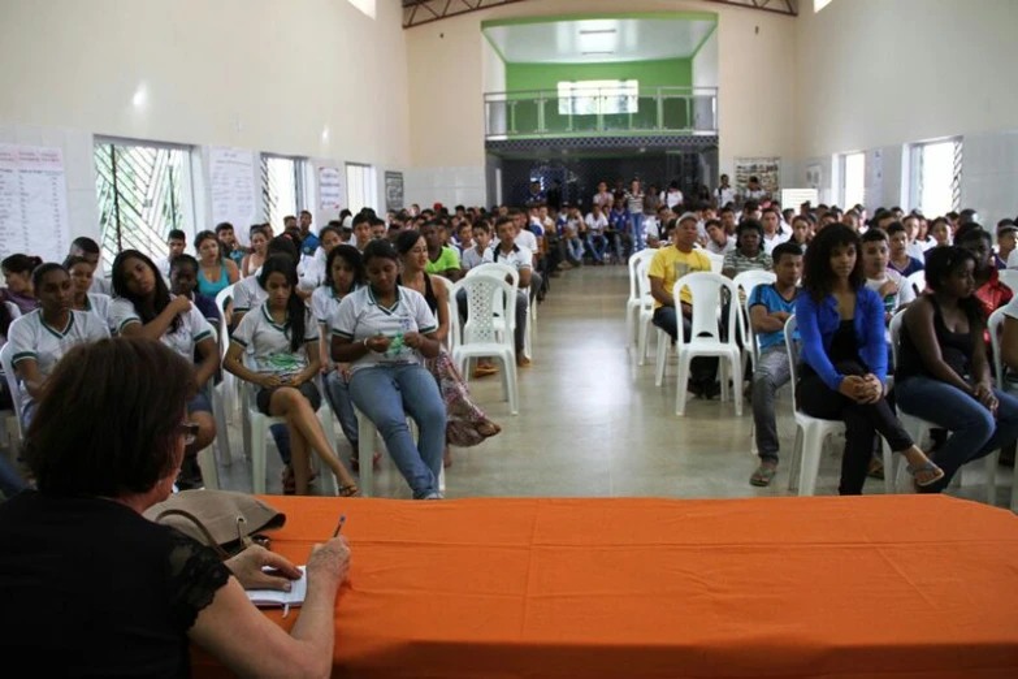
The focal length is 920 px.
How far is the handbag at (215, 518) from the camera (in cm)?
181.5
